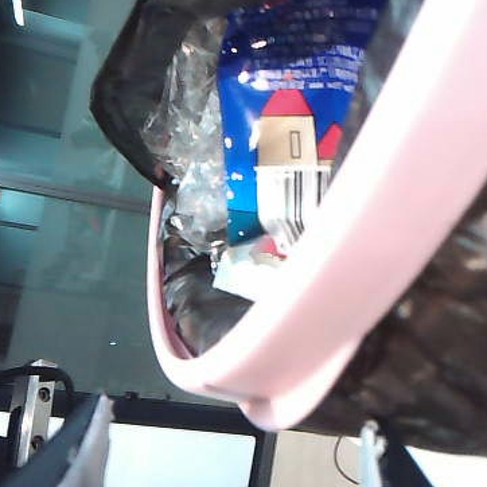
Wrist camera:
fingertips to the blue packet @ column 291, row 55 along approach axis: 75 millimetres
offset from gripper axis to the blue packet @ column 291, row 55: 8 millimetres to the right and 27 millimetres up
